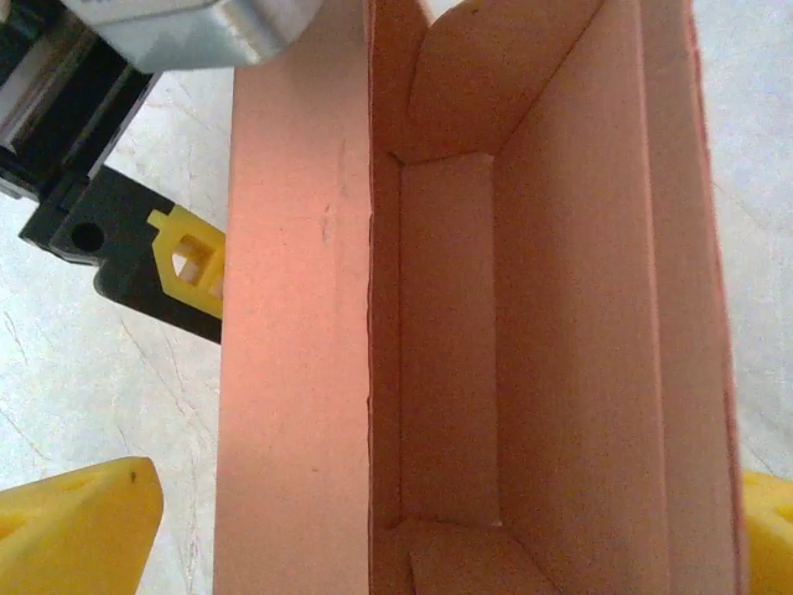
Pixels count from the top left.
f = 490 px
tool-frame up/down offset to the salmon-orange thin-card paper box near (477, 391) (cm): 3.8 down
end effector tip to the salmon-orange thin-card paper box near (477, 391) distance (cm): 9.4
